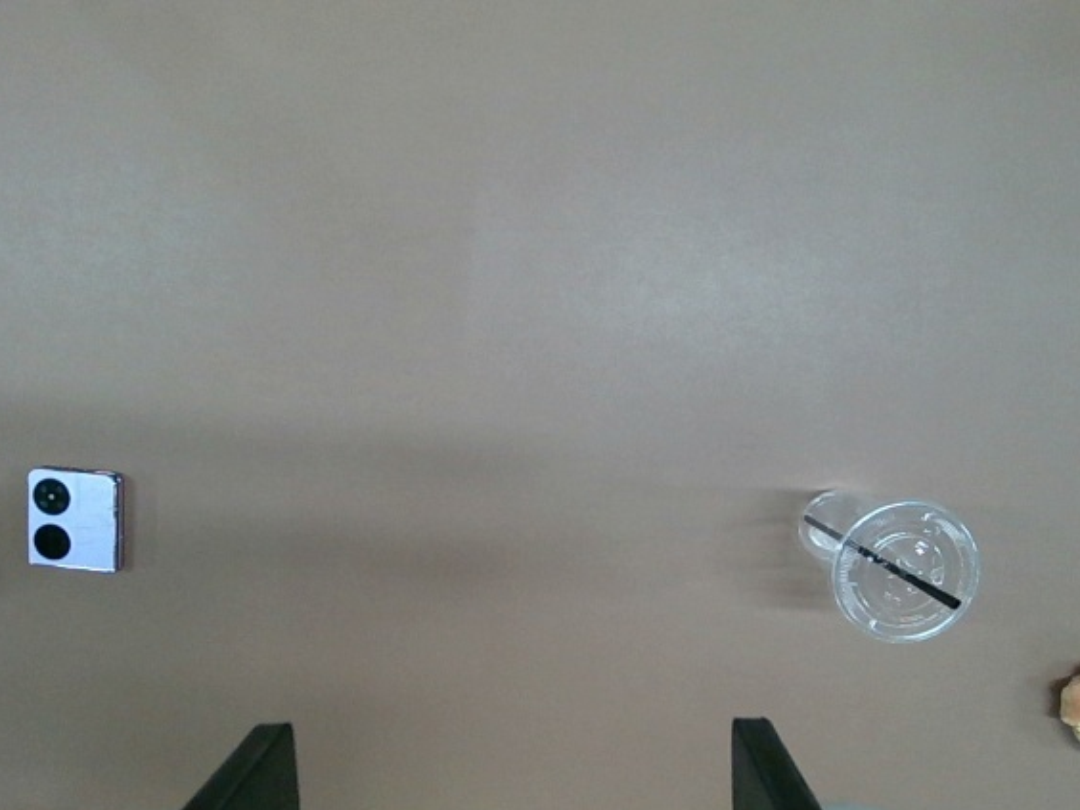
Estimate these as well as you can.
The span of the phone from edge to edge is 8.0 cm.
